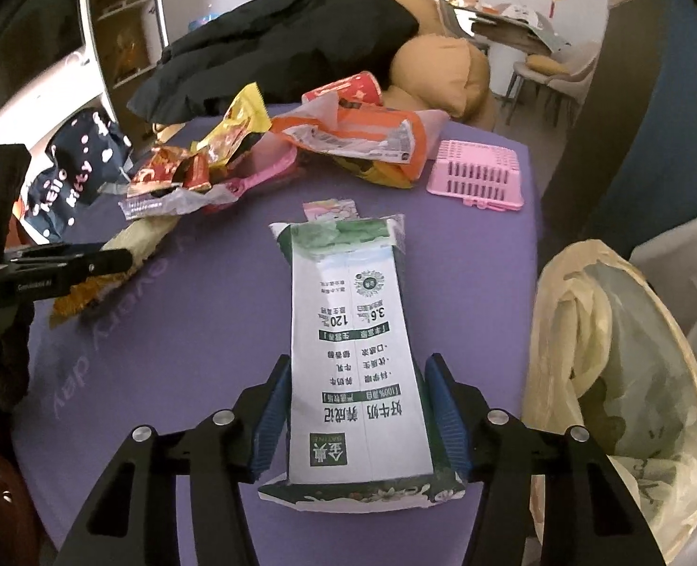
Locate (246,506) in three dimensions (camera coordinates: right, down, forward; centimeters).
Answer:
(-5.0, 10.6, 10.3)

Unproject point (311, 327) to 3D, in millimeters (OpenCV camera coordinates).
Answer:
(-16, 20, 128)

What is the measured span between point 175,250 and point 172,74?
48.8cm

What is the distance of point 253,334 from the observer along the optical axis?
16.2 centimetres

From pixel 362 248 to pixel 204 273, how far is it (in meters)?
0.119

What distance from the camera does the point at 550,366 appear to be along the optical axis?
134 mm

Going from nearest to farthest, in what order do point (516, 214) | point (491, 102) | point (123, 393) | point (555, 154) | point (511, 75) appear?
point (123, 393)
point (516, 214)
point (491, 102)
point (555, 154)
point (511, 75)

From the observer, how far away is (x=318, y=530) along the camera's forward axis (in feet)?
0.318

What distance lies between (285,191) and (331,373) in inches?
7.16

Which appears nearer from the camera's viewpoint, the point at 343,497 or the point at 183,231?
the point at 343,497

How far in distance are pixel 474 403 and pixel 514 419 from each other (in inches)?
0.57

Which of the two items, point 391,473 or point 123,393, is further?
point 123,393

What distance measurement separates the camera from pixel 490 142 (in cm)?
29.6

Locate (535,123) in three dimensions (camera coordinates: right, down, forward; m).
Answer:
(1.427, -1.253, 1.671)

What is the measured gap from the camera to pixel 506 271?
178 millimetres

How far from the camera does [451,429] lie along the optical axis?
0.256 feet

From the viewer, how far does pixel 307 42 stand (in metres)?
0.415

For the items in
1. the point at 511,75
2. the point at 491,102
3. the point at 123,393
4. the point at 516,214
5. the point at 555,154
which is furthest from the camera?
the point at 511,75

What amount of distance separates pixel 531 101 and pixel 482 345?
305.7 centimetres

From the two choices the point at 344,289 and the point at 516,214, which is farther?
the point at 516,214

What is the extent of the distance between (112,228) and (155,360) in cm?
20.6

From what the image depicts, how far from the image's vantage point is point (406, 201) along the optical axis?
0.743 feet

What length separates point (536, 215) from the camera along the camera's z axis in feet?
0.718
